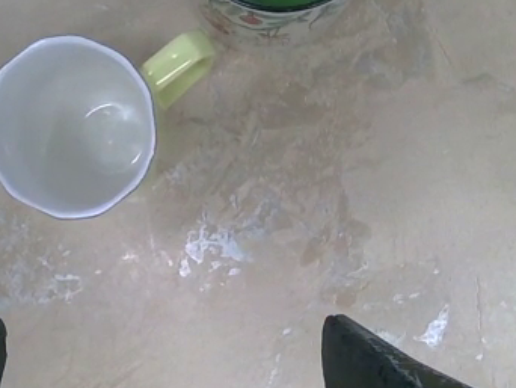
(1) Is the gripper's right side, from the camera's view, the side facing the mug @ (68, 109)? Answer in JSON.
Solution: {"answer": "no"}
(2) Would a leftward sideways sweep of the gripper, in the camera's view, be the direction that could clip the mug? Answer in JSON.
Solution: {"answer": "yes"}
